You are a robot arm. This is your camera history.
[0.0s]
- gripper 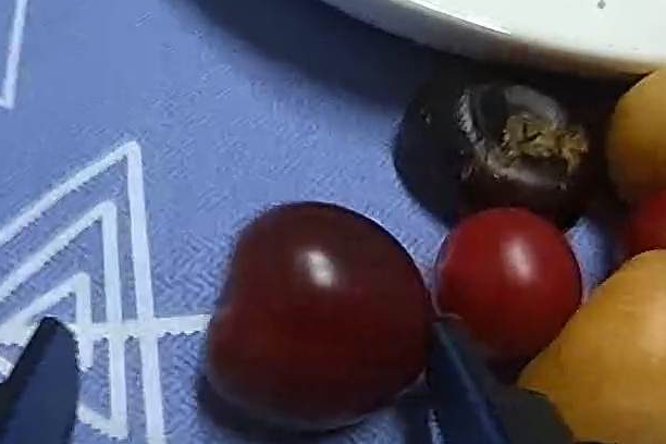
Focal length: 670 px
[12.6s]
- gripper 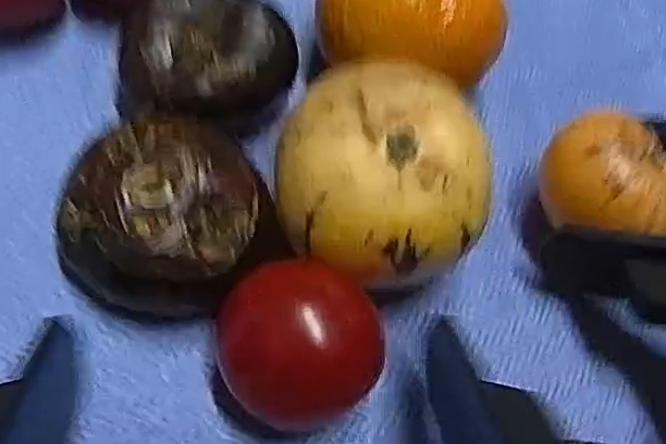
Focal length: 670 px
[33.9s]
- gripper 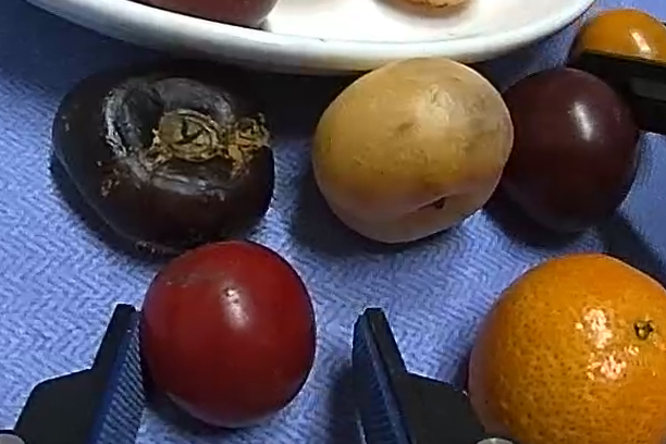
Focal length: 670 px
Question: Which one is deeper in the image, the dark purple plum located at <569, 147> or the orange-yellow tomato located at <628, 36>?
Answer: orange-yellow tomato

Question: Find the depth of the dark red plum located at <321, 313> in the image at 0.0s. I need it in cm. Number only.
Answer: 10.2

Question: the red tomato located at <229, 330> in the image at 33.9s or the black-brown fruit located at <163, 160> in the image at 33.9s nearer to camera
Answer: red tomato

